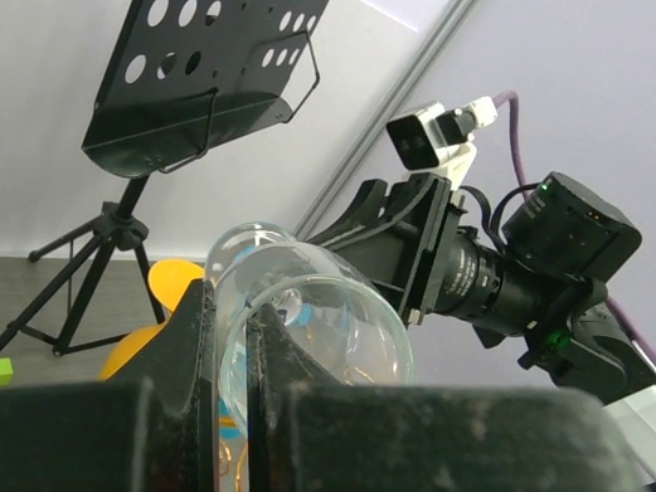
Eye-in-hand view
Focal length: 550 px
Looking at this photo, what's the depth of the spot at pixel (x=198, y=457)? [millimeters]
70mm
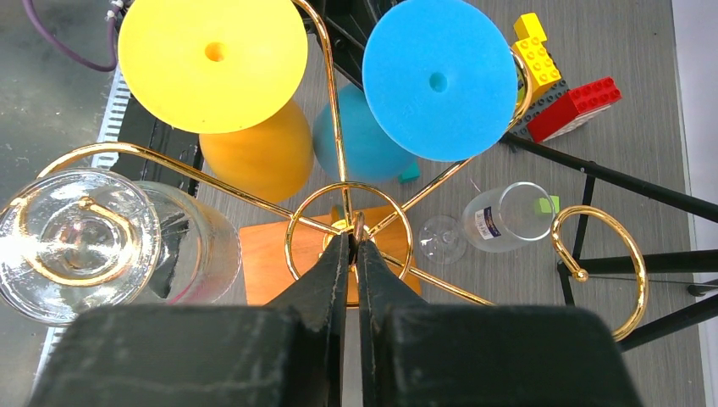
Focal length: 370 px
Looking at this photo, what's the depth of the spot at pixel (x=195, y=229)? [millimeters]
165mm
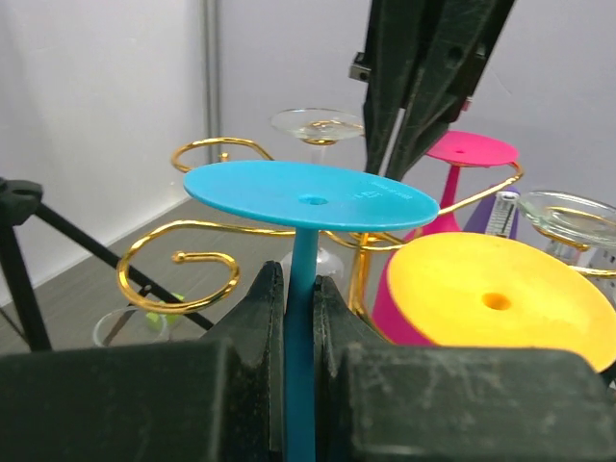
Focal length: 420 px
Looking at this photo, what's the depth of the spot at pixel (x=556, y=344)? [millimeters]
122mm
